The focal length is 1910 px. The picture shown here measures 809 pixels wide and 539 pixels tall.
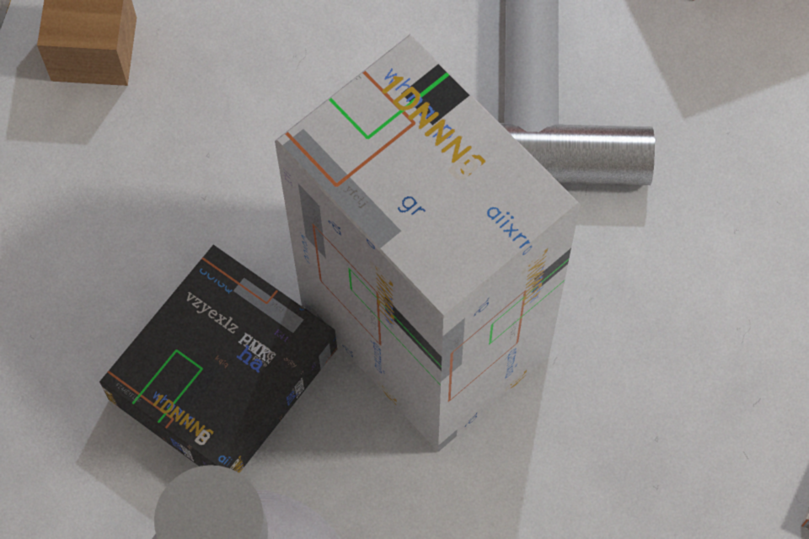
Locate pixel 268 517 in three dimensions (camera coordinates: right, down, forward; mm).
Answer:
(-43, 78, 602)

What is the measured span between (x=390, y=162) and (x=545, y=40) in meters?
0.212

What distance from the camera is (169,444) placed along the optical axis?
2.757 ft

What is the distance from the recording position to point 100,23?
2.877 ft

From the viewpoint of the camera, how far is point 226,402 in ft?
2.690

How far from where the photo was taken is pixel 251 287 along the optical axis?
33.03 inches

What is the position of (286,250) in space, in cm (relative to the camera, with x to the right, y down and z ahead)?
(-5.4, -0.9, 87.6)

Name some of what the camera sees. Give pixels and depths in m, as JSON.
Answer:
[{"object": "box", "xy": [425, 239], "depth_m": 0.687}]

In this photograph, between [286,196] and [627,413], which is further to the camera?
[627,413]

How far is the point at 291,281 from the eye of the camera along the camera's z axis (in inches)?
34.25

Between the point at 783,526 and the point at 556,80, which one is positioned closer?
the point at 783,526

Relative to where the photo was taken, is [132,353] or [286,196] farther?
[132,353]

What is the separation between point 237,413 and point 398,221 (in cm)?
16.6

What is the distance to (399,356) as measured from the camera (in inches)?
30.54

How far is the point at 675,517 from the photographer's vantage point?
83.0 cm

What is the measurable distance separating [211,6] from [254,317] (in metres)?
0.174

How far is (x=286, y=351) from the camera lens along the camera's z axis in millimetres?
828

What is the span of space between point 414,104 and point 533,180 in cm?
5.3
